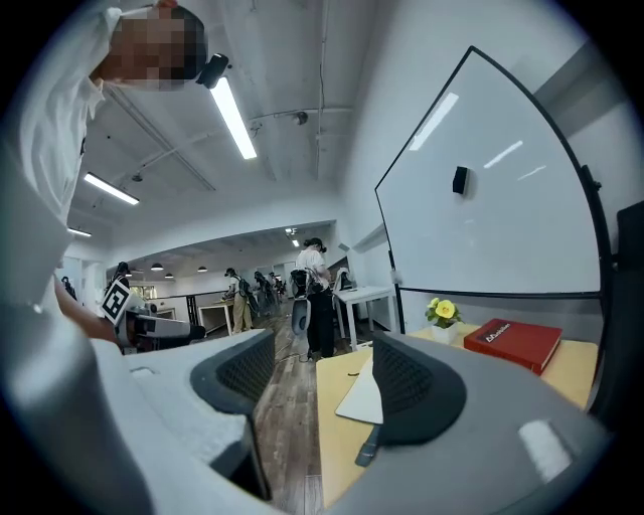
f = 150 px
Which would the camera see as farther away: the spot at pixel 287,315 or the spot at pixel 338,306?
Answer: The spot at pixel 287,315
Which would the camera see as farther away: the spot at pixel 256,251 or the spot at pixel 289,203?
Answer: The spot at pixel 256,251
Which would the camera see as farther away: the spot at pixel 191,178 or the spot at pixel 221,248?
Answer: The spot at pixel 221,248
I'd like the distance from the camera to the spot at pixel 369,237.
Answer: 223 cm
